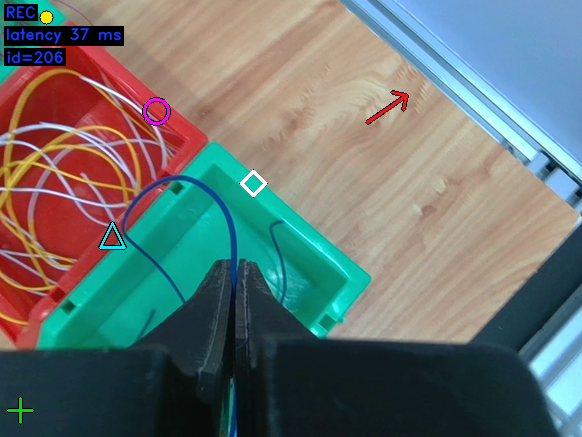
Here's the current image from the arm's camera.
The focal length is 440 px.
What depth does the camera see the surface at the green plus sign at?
It's 0.03 m away.

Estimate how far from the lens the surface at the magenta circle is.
The camera is 0.25 m from the surface at the magenta circle.

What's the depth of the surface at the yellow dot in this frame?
The camera is 0.25 m from the surface at the yellow dot.

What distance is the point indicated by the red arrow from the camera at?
The point indicated by the red arrow sits about 0.36 m away.

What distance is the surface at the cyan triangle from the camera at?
Approximately 0.23 m.

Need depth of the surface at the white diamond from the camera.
0.25 m from the camera.

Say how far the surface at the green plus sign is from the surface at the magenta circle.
Close to 0.24 m.

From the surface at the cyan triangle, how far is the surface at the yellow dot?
About 0.15 m, straight-line.

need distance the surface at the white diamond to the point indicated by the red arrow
Roughly 0.17 m in a straight line.

